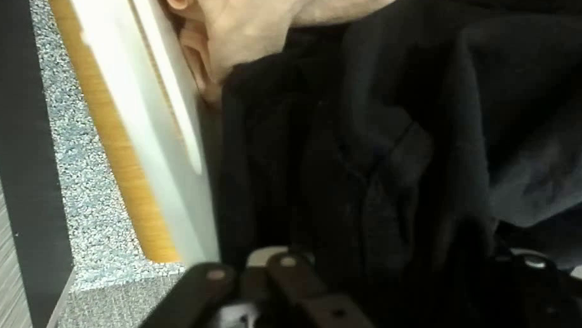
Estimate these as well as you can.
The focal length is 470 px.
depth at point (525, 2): 8.2 in
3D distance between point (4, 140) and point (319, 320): 28.9 in
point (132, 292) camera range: 40.4 in
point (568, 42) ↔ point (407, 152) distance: 2.6 in
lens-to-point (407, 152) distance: 5.4 in
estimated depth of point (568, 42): 5.9 in
